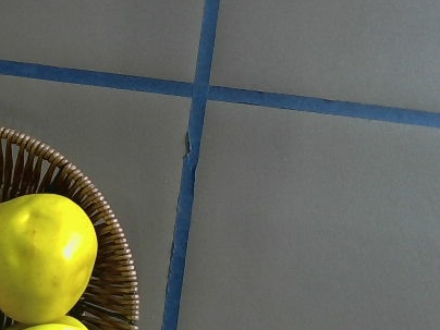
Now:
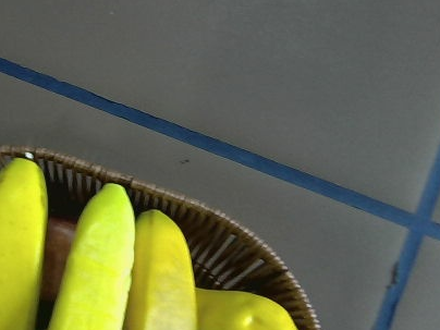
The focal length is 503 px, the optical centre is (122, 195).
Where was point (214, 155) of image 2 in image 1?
out of view
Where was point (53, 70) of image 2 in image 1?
out of view
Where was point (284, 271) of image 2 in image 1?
[66, 164]
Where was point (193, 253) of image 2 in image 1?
out of view
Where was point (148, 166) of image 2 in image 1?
out of view
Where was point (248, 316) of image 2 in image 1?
[26, 213]
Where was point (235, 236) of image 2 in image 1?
[17, 145]
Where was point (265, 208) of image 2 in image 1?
[57, 113]
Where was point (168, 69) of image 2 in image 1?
out of view
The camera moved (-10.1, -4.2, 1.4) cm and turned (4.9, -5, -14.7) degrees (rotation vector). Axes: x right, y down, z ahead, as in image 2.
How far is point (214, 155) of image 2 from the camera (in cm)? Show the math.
Same point in image 1: out of view, so can't triangulate
Depth ≈ 35.3 cm
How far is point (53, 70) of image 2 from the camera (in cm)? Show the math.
Same point in image 1: out of view, so can't triangulate
Depth ≈ 37.2 cm
